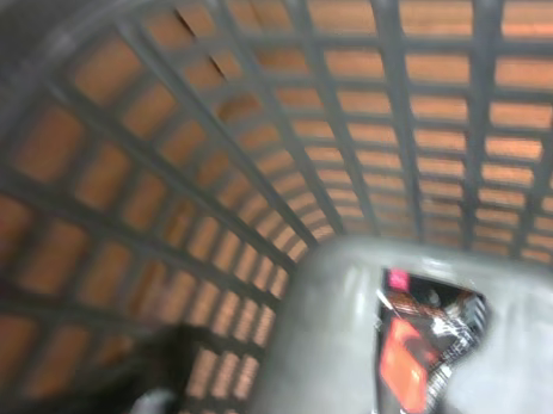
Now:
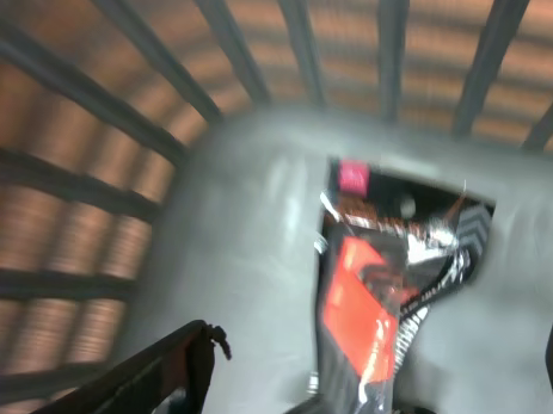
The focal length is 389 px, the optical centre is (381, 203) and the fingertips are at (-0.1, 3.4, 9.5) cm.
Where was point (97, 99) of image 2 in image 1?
[259, 242]
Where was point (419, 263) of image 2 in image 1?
[441, 335]
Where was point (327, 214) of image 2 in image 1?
[382, 304]
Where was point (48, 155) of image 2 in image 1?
[238, 273]
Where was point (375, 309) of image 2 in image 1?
[413, 366]
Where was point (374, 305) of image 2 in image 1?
[413, 363]
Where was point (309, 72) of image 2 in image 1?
[370, 219]
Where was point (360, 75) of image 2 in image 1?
[399, 221]
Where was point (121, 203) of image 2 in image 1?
[263, 298]
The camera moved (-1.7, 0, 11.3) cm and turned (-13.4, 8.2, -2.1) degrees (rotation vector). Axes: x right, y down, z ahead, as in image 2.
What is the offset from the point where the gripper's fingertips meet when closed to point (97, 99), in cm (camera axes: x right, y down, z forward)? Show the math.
In image 1: (259, 242)
Lens distortion: small
Corrected for the turn = (259, 242) rotated by (13.4, -8.2, 2.1) degrees = (194, 144)
Parallax in x = 194 - 97 = 97 px
Pixels from centre = 194 - 381 = -187 px
Depth = (focal length * move right - pixels from centre * move ahead) / parallax = (389 * (-1.7) - (-187) * 11.3) / 97 = (-661.3 - (-2113.1)) / 97 = 1451.8 / 97 = 15.0 cm
Right of the camera ≈ -11.2 cm
Down from the camera ≈ -4.1 cm
Offset = (right, down, depth) - fingertips = (-11.2, -4.1, 15.0) - (-0.1, 3.4, 9.5) = (-11.1, -7.5, 5.5) cm
If I closed now, would that point be between the fingertips? no
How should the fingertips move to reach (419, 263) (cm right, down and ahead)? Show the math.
In image 1: (441, 335)
Lens distortion: small
Corrected for the turn = (441, 335) rotated by (13.4, -8.2, 2.1) degrees = (380, 239)
Parallax in x = 380 - 419 = -39 px
Pixels from centre = 380 - 381 = -1 px
Depth = (focal length * move right - pixels from centre * move ahead) / parallax = (389 * (-1.7) - (-1) * 11.3) / (-39) = (-661.3 - (-11.3)) / (-39) = -650 / (-39) = 16.7 cm
Right of the camera = (x - centre x) * depth / focal length = (419 - 381) * 16.7 / 389 = 1.6 cm
Down from the camera = (y - centre y) * depth / focal length = (263 - 203) * 16.7 / 389 = 2.6 cm
Offset = (right, down, depth) - fingertips = (1.6, 2.6, 16.7) - (-0.1, 3.4, 9.5) = (1.7, -0.8, 7.2) cm
If I closed now, would that point be between the fingertips? no
